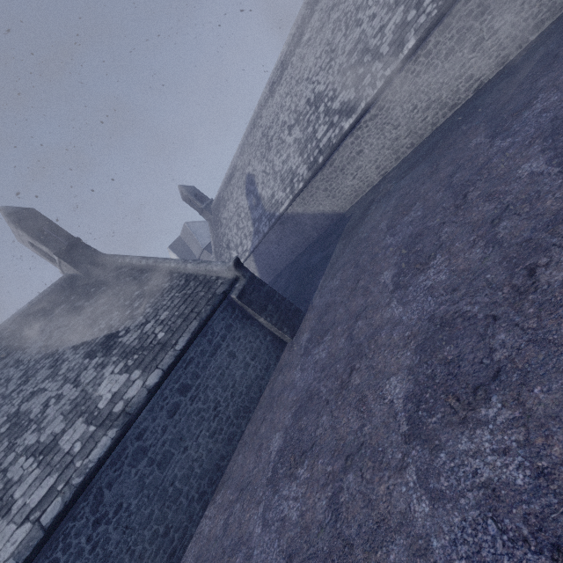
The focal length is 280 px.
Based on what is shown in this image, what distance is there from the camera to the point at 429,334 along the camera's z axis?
177 inches

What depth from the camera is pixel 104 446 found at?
650 cm

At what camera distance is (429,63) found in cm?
1059

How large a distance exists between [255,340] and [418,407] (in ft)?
20.6

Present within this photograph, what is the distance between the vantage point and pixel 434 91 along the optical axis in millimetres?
11109

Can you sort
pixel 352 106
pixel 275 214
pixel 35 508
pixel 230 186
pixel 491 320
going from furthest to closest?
1. pixel 230 186
2. pixel 275 214
3. pixel 352 106
4. pixel 35 508
5. pixel 491 320

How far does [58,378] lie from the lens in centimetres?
844

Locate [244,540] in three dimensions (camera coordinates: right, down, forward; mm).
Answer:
(-651, 4623, 5023)

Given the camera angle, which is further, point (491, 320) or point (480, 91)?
point (480, 91)

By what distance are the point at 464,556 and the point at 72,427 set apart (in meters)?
8.40

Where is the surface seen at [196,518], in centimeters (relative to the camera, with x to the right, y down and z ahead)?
(-207, 578, 686)

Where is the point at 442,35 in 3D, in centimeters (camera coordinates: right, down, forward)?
(568, -869, 995)

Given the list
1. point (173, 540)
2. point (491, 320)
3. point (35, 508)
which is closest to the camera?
point (491, 320)

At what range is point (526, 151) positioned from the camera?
5.51m

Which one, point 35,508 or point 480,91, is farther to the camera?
point 480,91

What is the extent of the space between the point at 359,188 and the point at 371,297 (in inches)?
398

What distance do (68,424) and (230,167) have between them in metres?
23.4

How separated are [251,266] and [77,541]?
19711mm

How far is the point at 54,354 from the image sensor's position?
9266 mm

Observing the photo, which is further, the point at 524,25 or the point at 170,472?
the point at 524,25

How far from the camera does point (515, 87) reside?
25.8 ft

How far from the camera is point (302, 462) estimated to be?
5105 millimetres

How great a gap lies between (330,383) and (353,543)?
281cm
